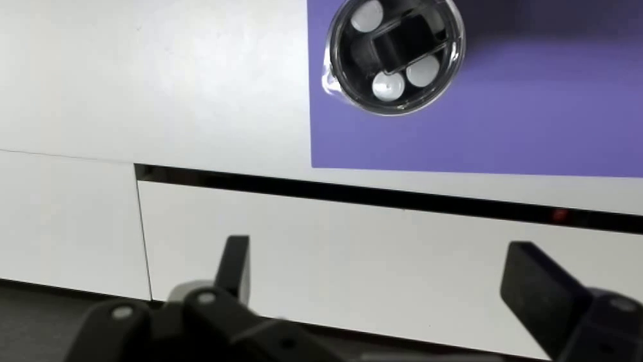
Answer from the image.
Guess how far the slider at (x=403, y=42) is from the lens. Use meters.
About 0.304m.

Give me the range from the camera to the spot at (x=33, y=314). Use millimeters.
About 538mm from the camera.

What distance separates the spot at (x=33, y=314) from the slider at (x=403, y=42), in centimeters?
I'd say 52.1cm.

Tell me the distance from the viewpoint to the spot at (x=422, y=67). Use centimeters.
The camera is 31.3cm from the spot at (x=422, y=67).

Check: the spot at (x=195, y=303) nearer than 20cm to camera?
yes

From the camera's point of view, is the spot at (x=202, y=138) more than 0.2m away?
yes

